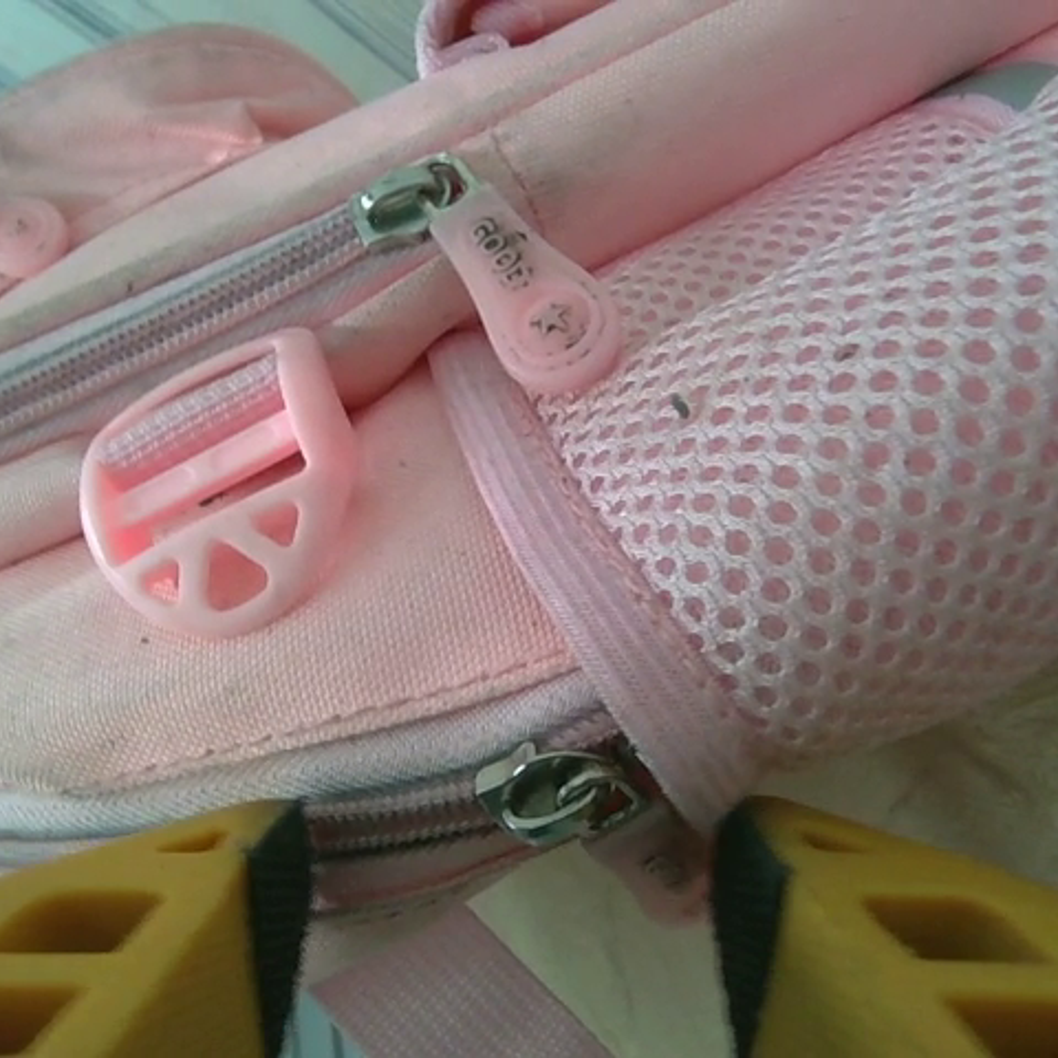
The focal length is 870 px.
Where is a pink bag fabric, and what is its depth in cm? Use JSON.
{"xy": [891, 446], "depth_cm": 8.9}
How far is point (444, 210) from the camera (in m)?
0.118
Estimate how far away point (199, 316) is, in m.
0.125
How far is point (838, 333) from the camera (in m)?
0.096
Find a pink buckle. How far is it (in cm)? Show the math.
Position in the image: (210, 563)
Edge pixels: (96, 563), (353, 435)
Span in pixels = √((353 - 96)² + (563 - 435)²) = 287 px
True span ≈ 3.7 cm
Depth = focal length × true span / span in pixels = 870 × 3.7 / 287 = 11.2 cm
